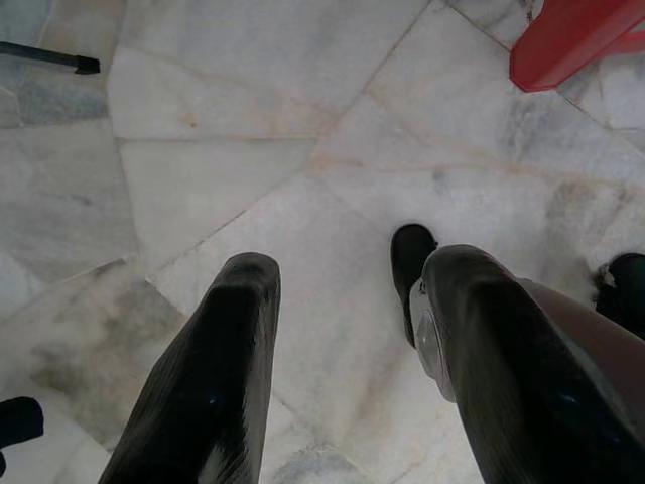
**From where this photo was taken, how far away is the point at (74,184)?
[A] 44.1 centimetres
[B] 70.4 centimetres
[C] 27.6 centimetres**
B

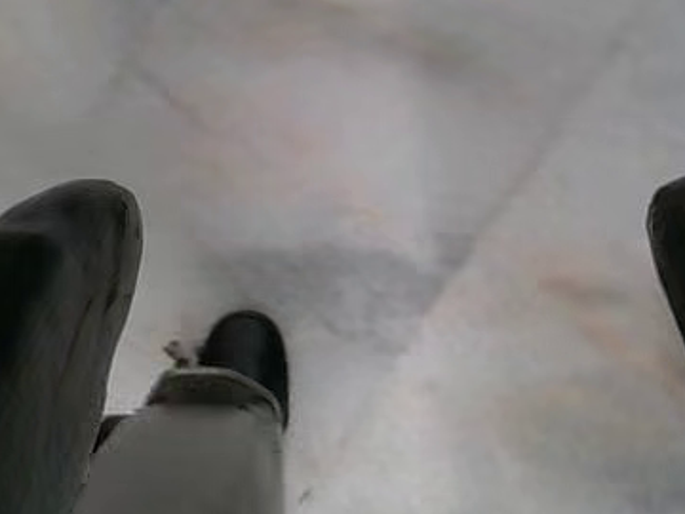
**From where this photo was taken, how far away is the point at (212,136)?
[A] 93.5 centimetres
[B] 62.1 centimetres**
B

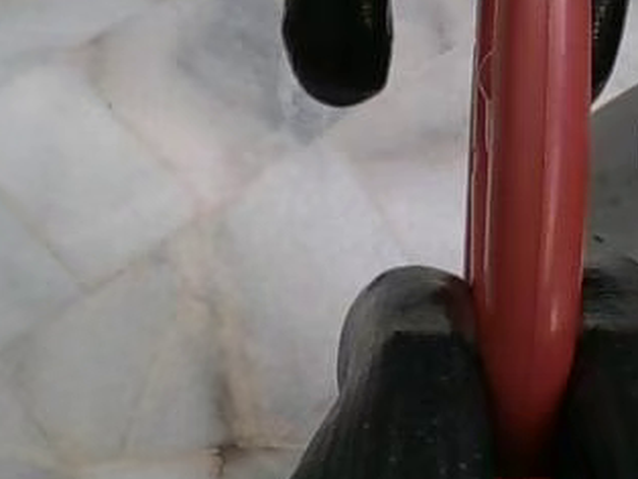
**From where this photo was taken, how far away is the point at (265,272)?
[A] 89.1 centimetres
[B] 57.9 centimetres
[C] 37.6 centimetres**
A

